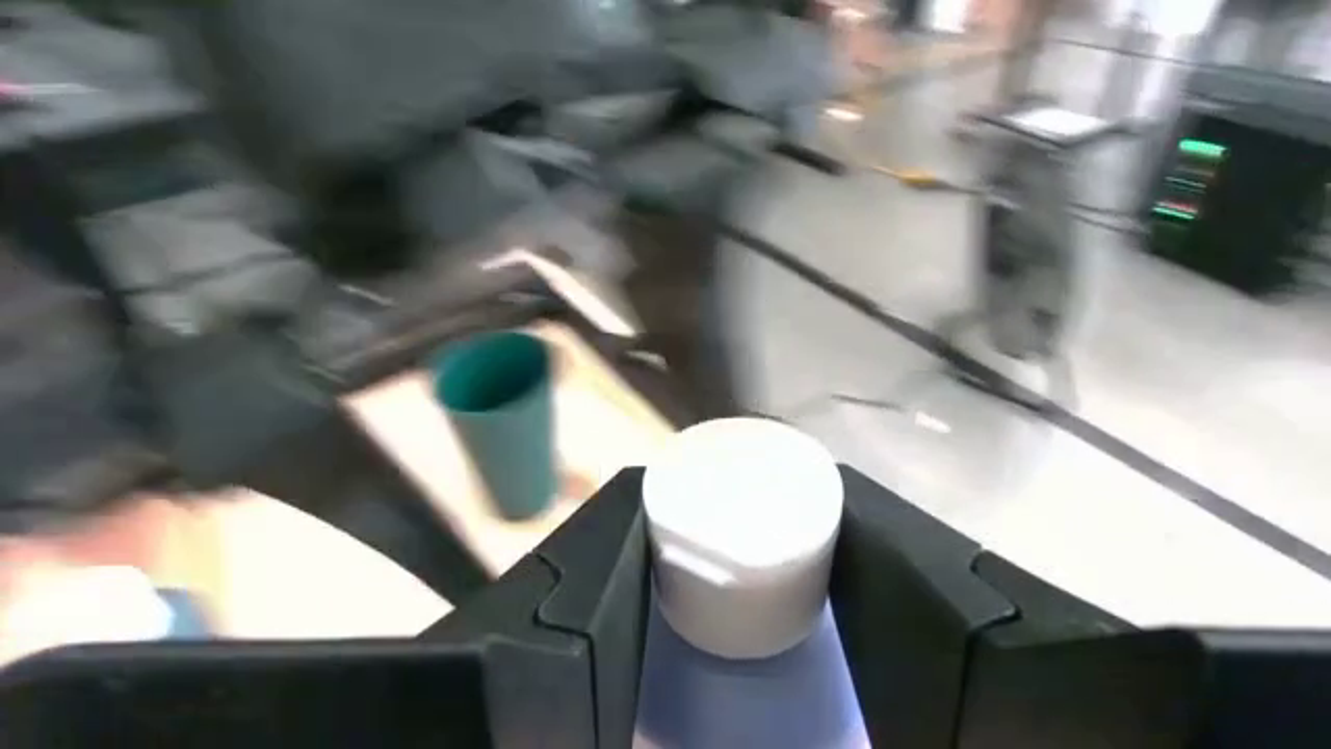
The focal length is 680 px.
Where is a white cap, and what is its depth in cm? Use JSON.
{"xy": [741, 481], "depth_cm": 9.5}
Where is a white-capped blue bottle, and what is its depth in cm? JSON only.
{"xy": [745, 675], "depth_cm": 9.7}
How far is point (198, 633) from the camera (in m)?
0.245
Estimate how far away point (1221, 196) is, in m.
2.132
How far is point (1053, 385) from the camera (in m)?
1.797
